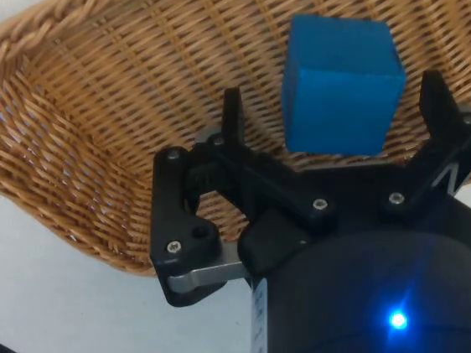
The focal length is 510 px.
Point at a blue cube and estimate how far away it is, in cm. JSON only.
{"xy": [344, 76], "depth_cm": 22.6}
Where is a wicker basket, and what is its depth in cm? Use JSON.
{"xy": [116, 68], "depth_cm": 28.3}
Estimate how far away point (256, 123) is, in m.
0.31
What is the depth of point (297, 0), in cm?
26.0
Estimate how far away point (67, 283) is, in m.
0.45
